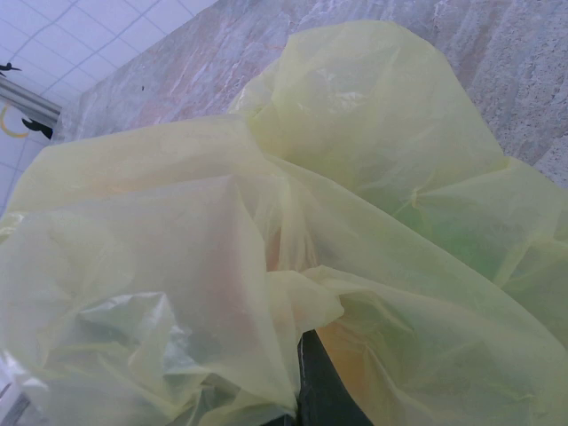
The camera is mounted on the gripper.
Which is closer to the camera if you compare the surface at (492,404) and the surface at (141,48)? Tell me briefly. Closer: the surface at (492,404)
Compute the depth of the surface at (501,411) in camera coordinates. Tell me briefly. Close to 0.148 meters.
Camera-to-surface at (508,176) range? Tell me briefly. It's 0.179 meters away.
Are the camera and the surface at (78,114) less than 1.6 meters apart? yes
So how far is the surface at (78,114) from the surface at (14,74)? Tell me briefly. 0.169 meters or so.
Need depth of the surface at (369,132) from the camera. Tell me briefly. It's about 0.196 meters away.
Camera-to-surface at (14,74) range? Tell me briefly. Depth: 0.705 meters.
